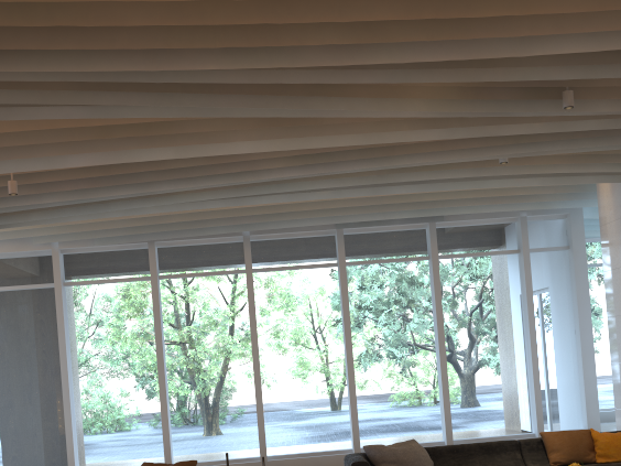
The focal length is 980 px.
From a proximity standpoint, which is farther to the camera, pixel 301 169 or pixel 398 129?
pixel 301 169

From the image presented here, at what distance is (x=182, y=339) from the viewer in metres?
14.4

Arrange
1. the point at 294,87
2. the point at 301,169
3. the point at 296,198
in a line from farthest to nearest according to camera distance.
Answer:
the point at 296,198
the point at 301,169
the point at 294,87

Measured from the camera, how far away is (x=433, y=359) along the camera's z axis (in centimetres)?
1450

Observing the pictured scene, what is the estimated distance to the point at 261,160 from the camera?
397 inches

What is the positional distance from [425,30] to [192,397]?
9007mm

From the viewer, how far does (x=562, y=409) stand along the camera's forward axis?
47.5 feet

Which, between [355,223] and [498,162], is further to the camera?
[355,223]

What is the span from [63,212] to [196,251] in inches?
129

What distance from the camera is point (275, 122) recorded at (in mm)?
8724

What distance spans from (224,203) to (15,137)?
3438 mm

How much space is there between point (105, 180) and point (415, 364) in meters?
6.08

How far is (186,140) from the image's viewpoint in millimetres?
8787

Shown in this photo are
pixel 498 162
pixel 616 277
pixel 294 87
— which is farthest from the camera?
pixel 616 277

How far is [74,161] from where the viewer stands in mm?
8927

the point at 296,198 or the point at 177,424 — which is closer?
the point at 296,198

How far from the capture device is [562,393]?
572 inches

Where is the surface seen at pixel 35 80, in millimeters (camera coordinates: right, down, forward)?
(-1729, -946, 6346)

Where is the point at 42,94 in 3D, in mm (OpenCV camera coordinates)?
(-1832, -937, 6875)

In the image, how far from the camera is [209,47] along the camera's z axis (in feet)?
20.4

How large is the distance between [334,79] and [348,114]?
0.99 m

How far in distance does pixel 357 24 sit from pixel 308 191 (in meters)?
5.35

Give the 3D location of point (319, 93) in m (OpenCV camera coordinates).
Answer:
(0.07, -1.04, 7.52)
